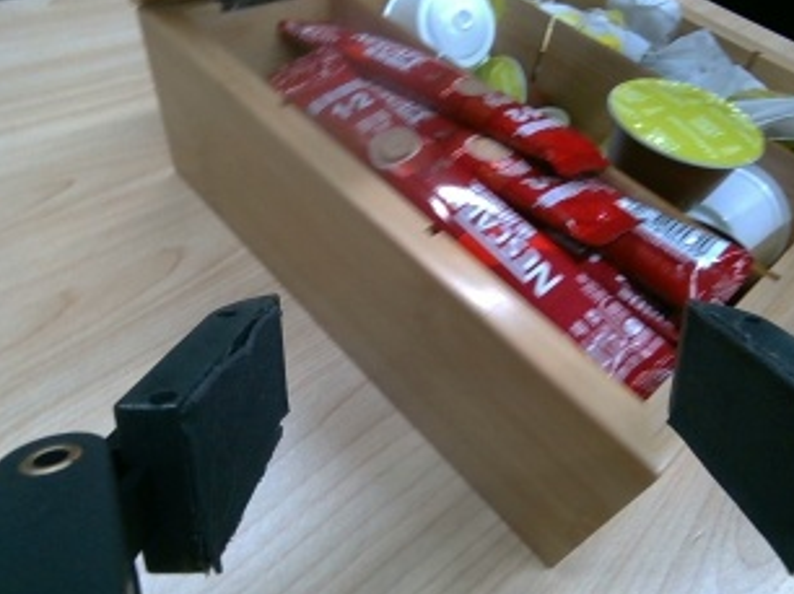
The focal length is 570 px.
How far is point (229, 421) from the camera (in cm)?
7.4
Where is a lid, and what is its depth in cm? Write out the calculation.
Position in the image: (668, 112)
Edges: (608, 97), (761, 148)
Span in the image = sqrt((761 - 608)**2 + (148 - 97)**2) = 161 px
Real span ~ 5.3 cm
Depth = focal length * real span / span in the image = 570 * 5.3 / 161 = 18.8 cm
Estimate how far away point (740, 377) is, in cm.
7.3
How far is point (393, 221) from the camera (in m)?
0.15
